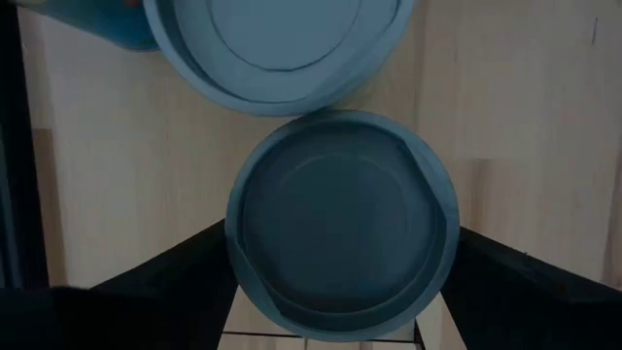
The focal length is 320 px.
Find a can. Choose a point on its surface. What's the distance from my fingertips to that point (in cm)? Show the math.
Where the fingertips would meet: pixel (342, 232), depth ≈ 11.0 cm
Can: pixel (339, 224), depth ≈ 9.6 cm
Forward = object depth - fingertip depth = 9.6 - 11.0 = -1.4 cm
Right of the fingertips ≈ -0.2 cm
Down from the fingertips ≈ -0.5 cm
Total distance = √(forward² + right² + down²) = √((-1.4)² + (-0.2)² + (-0.5)²) = 1.5 cm
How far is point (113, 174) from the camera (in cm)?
19.9
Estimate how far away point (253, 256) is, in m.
0.095
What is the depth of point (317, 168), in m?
0.094
